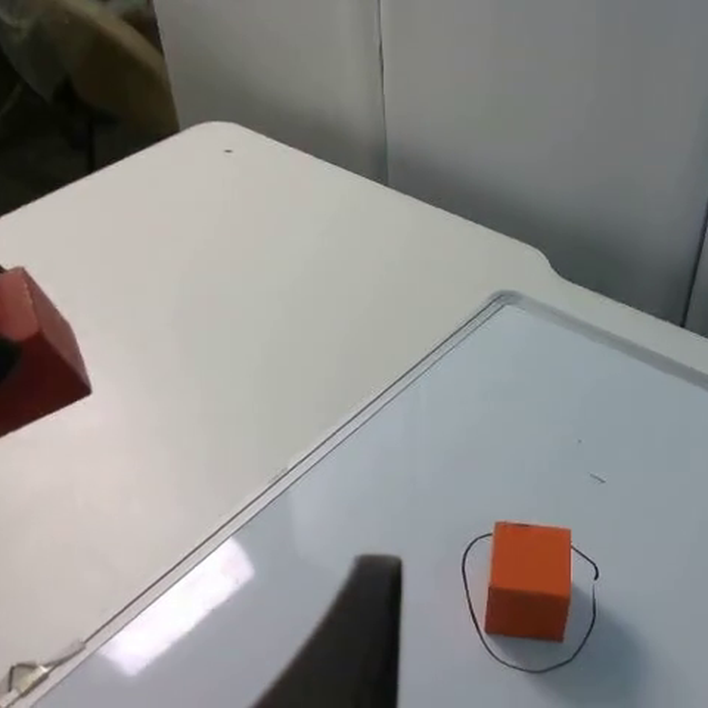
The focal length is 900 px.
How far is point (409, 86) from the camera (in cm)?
95.5
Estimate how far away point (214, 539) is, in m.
0.630
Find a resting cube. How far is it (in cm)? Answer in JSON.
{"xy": [530, 561], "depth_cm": 54.0}
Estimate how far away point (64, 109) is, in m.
2.077
